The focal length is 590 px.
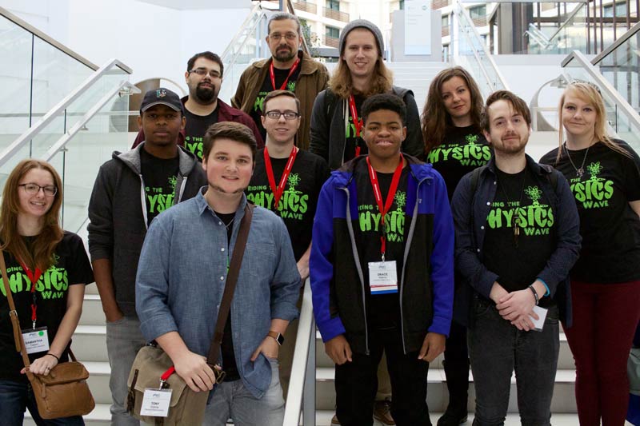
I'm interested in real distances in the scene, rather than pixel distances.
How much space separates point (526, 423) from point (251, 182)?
170cm

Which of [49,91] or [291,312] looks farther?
[49,91]

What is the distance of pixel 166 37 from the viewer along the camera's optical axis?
1377 cm

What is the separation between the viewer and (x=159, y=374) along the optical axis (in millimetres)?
2135

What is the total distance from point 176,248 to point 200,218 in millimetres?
152

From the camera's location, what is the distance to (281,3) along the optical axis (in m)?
15.4

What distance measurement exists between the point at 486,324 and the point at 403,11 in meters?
14.1

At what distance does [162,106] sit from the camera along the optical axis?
290 centimetres

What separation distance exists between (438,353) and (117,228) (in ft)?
5.16

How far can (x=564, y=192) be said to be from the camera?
2.72 m

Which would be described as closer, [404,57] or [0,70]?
[0,70]

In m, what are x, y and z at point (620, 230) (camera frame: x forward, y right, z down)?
(2.90, 1.48, 0.09)

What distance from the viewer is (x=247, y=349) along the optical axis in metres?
2.26

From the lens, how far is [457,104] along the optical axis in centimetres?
328

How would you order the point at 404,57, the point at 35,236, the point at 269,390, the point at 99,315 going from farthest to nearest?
the point at 404,57 > the point at 99,315 > the point at 35,236 > the point at 269,390

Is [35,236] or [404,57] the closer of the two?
[35,236]

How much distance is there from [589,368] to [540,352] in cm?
43

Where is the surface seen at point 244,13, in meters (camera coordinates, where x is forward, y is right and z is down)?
(14.41, -1.86, -4.91)

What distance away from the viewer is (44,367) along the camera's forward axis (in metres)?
2.60

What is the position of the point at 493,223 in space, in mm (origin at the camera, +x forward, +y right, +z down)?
(2695, 796, 48)

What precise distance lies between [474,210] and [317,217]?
74 cm

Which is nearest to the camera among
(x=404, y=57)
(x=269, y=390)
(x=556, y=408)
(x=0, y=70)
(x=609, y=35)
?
(x=269, y=390)

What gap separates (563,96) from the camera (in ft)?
10.4
